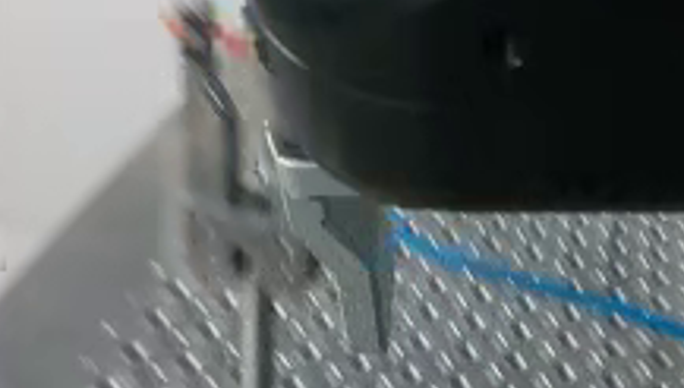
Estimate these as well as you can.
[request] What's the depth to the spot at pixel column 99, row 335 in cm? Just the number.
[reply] 37.9
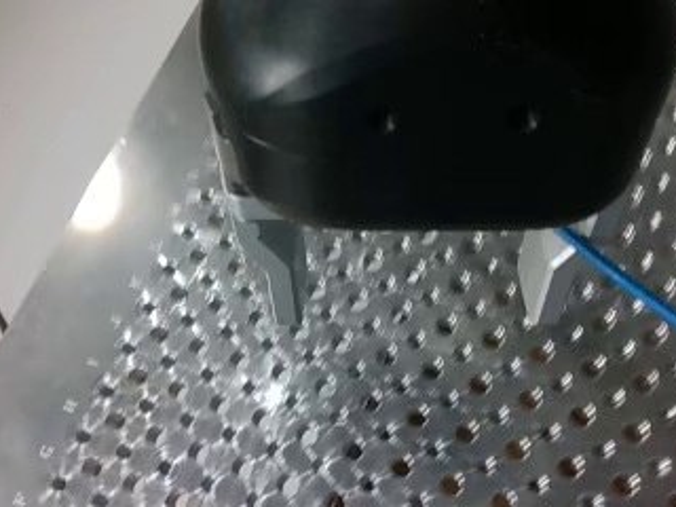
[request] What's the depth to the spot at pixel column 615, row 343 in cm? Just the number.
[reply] 25.6
